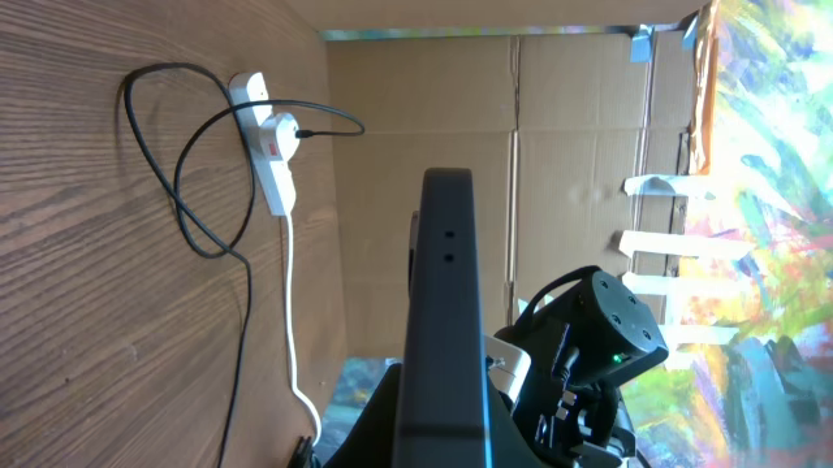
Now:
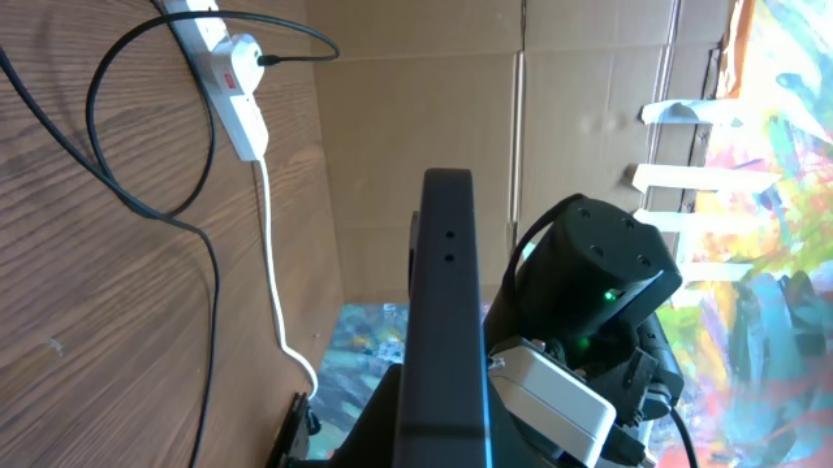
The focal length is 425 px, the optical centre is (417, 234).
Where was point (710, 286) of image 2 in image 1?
[699, 349]
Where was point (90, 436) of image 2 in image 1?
[146, 434]
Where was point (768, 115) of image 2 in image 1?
[737, 190]
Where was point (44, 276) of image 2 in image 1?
[132, 293]
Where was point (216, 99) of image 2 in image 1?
[258, 163]
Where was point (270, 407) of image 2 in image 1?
[278, 445]
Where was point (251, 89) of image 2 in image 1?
[289, 156]
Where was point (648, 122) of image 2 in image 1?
[631, 194]
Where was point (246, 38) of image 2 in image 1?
[288, 116]
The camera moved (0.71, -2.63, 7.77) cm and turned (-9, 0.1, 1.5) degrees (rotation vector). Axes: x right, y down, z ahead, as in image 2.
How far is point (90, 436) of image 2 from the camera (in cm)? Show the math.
Match in image 1: (146, 434)
Lens distortion: small
Without the rotation = (146, 434) rotated by (9, -0.1, -1.5) degrees = (165, 364)
Parallax in x = 165 − 90 = 75 px
Pixels from centre = 165 − 417 = -252 px
Depth = (focal length × move right − pixels from centre × move ahead) ÷ parallax = (425 × 0.71 − (-252) × 7.77) ÷ 75 = (301.75 − (-1958.04)) ÷ 75 = 2259.79 ÷ 75 = 30.1 cm
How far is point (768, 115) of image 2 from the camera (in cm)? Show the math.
Match in image 1: (737, 190)
Lens distortion: small
Without the rotation = (737, 190) rotated by (9, -0.1, -1.5) degrees = (744, 112)
Parallax in x = 744 − 768 = -24 px
Pixels from centre = 744 − 417 = 327 px
Depth = (focal length × move right − pixels from centre × move ahead) ÷ parallax = (425 × 0.71 − 327 × 7.77) ÷ (-24) = (301.75 − 2540.79) ÷ (-24) = -2239.04 ÷ (-24) = 93.3 cm
